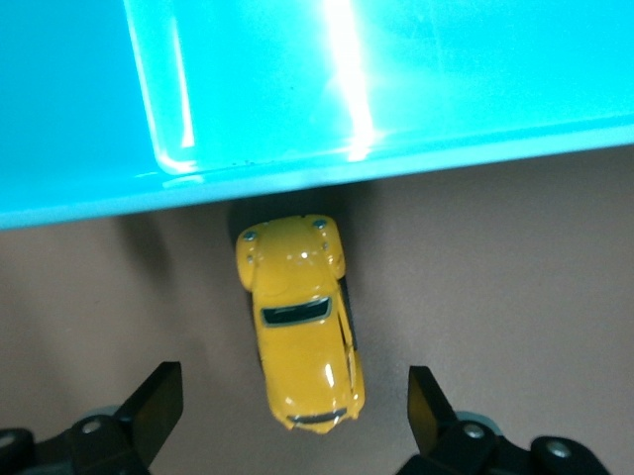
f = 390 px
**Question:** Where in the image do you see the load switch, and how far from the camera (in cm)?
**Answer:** I don't see any load switch in this image.

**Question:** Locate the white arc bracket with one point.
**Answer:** I don't see any white arc bracket in this image.

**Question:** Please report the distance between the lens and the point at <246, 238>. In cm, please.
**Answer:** Approximately 17.1 cm.

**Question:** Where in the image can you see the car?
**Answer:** <299, 321>

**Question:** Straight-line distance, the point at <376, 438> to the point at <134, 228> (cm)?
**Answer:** It's about 16.7 cm.

